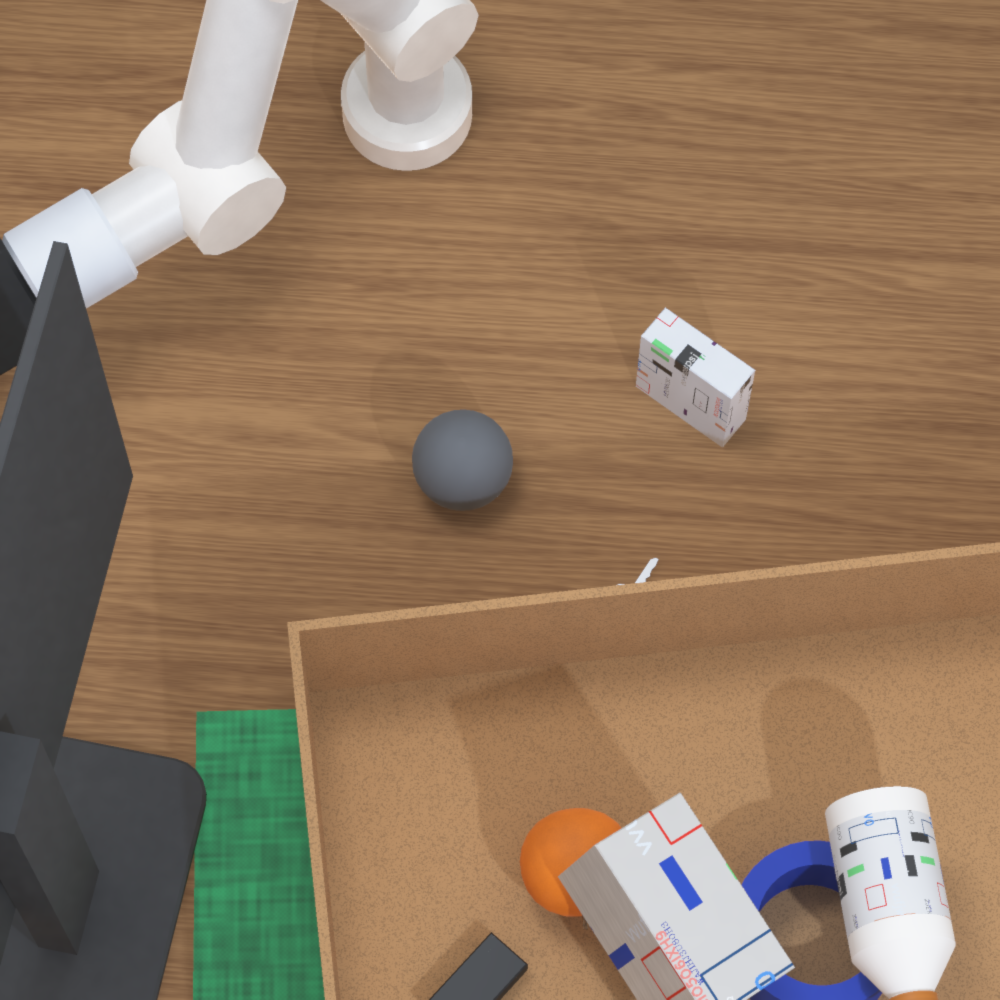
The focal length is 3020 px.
> Distance between the ball at column 462, row 460 and the box at column 674, row 911 please
Give it in meters. Digits only.
0.35
> Checking: how far is the ball at column 462, row 460 from my camera right now? Give it in meters. Digits only.
1.96
> The point at column 723, row 707 is less than 1 m from camera, true? (Y/N)
N.
> How far is the box at column 674, row 911 from where the picture was taken? Give it in meters. Digits only.
1.77
> What's the depth to the point at column 743, row 832? Give it in meters. Digits only.
1.92
